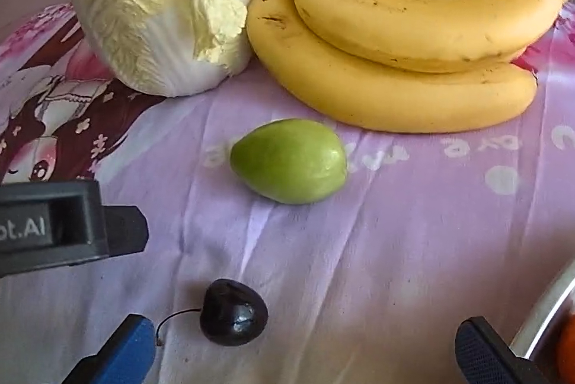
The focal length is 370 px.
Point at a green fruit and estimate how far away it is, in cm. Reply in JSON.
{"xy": [291, 160], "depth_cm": 15.3}
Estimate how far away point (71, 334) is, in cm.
15.6
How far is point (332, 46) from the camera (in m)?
0.171
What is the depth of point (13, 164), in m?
0.230
